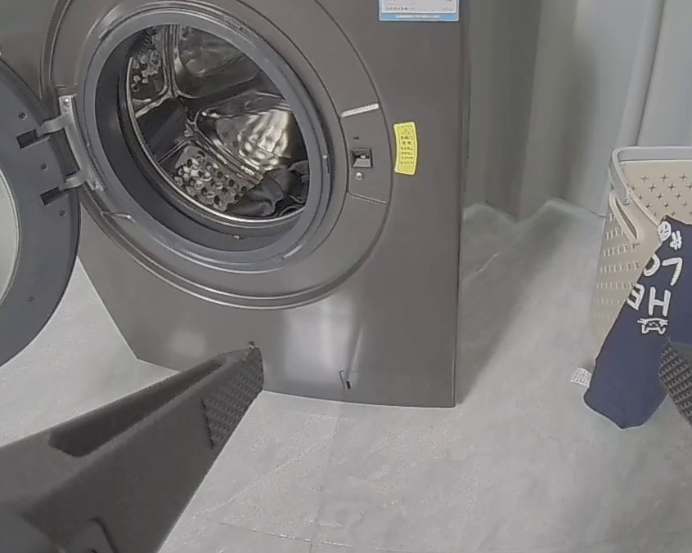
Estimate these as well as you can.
- the drum near (x=216, y=126) z-depth: 0.80 m
- nearer of the point at (x=549, y=301) and the point at (x=496, y=461): the point at (x=496, y=461)
- farther item, the point at (x=184, y=249) vs the point at (x=394, y=422): the point at (x=394, y=422)
- 3D dist the point at (x=184, y=249) to the drum near (x=216, y=126): 0.33 m
